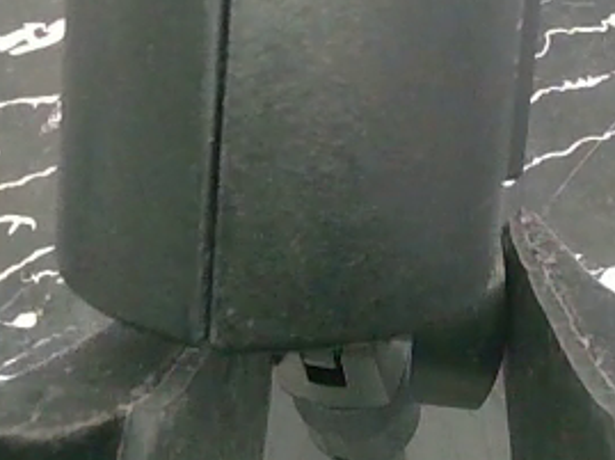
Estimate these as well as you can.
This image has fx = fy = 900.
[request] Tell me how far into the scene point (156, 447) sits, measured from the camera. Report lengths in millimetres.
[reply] 71 millimetres
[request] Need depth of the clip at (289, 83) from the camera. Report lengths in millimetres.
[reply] 66 millimetres
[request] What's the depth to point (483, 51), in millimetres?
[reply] 72 millimetres
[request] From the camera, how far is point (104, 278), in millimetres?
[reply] 78 millimetres
